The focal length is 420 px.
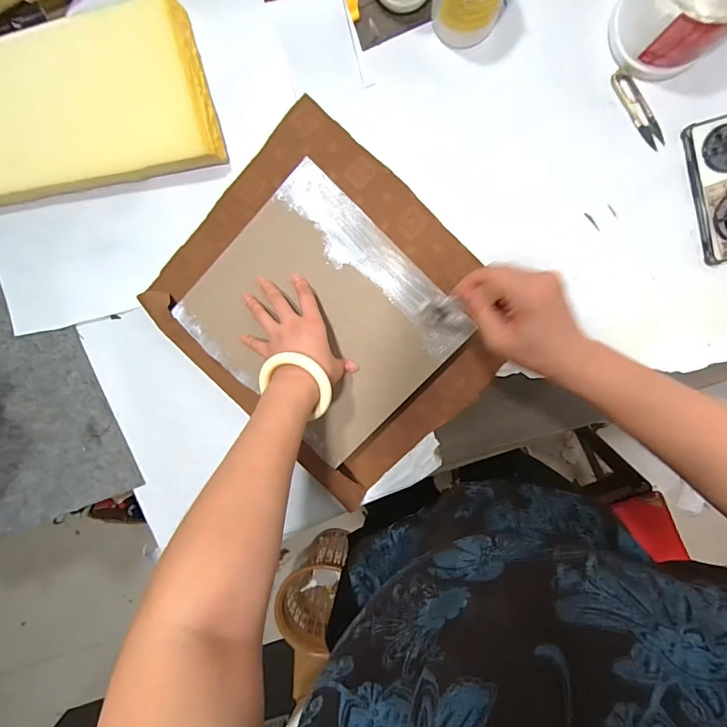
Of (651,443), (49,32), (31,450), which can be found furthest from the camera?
(31,450)

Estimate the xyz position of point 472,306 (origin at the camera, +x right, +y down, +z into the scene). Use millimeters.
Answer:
(102, -54, 393)

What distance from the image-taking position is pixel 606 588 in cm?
20.3

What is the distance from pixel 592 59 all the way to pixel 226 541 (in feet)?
2.16

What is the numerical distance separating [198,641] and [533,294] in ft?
1.09

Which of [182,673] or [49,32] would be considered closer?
[182,673]

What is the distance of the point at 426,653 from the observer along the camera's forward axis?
213 mm

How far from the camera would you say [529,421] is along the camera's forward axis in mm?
569

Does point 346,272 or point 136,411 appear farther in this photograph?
point 136,411

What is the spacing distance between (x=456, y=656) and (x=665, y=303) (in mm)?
540

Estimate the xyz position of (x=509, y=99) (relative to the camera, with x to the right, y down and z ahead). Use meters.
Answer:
(0.185, -0.334, 0.533)

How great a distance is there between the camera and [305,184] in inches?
20.22

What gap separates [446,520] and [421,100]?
0.52m

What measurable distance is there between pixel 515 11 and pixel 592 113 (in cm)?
15.5

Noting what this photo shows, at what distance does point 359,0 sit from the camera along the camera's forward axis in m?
0.53

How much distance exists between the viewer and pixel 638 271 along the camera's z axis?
546mm

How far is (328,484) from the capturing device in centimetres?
57.6

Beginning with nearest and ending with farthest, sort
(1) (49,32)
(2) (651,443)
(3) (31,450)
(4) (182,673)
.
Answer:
(4) (182,673) < (2) (651,443) < (1) (49,32) < (3) (31,450)

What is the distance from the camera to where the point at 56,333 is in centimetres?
60.0

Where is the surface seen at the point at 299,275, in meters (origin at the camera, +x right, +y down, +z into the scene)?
(-0.081, -0.111, 0.528)

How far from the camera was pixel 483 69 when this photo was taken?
53.0 cm

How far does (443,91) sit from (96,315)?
0.57 meters

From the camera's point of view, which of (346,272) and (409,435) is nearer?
(346,272)
